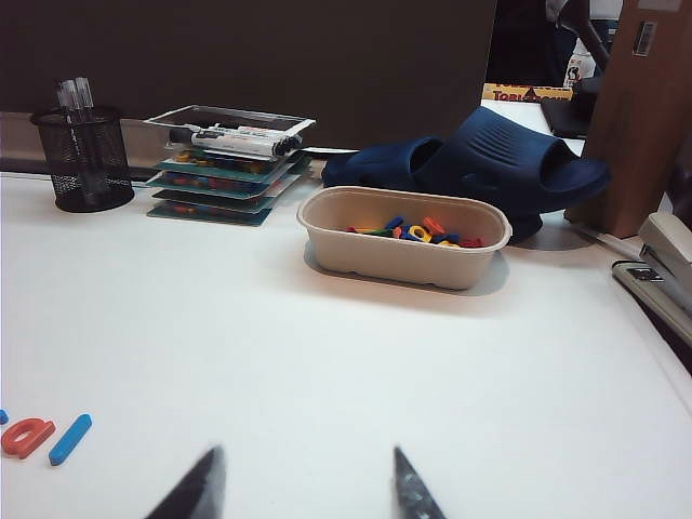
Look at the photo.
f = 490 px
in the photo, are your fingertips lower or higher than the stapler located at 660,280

The fingertips are lower in the photo.

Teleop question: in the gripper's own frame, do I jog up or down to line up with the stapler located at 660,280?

It's down in the gripper's frame.

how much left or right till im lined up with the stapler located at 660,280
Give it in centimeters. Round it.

Something like 27 centimeters to the right.

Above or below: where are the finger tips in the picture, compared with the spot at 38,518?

In the picture, the finger tips are above the spot at 38,518.

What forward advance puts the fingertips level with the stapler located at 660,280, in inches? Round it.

12 inches more.

